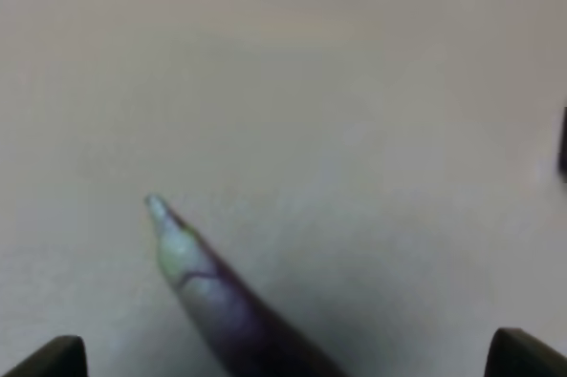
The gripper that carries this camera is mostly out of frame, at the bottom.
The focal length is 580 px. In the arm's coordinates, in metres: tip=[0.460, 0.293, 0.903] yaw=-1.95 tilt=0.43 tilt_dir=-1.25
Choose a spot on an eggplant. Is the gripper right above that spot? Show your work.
Eggplant: at (252, 345)
Going straight down, the gripper lands at: (176, 269)
Offset right in the image: about 0.032 m
Offset up in the image: about -0.036 m
Image right, in the arm's axes = (cos(yaw), sin(yaw)) = (cos(-1.95), sin(-1.95)) = (-0.370, -0.929)
Image up, in the arm's axes = (-sin(yaw), cos(yaw)) = (0.929, -0.370)
Move = offset right * image right + offset up * image up = 0.032 * (-0.370, -0.929) + (-0.036) * (0.929, -0.370) = (-0.045, -0.016) m
Target = tip + move = (0.460, 0.293) + (-0.045, -0.016) = (0.415, 0.277) m
Length of the move = sqrt((-0.045)^2 + (-0.016)^2) = 0.048 m
Lined up (within 0.02 m)? 0.048 >= 0.02, so no
